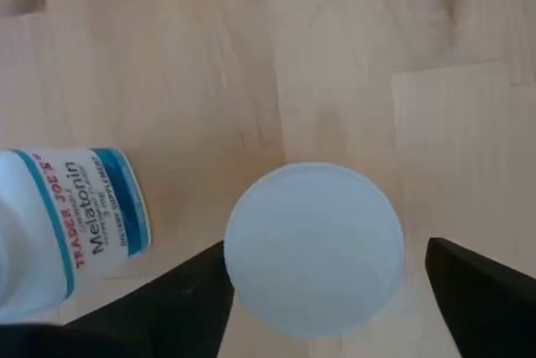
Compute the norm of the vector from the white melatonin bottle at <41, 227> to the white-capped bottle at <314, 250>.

7.7 cm

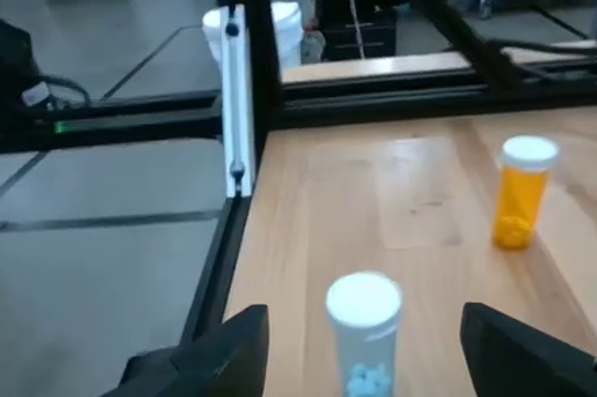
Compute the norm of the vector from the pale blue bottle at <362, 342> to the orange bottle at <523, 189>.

13.4 cm

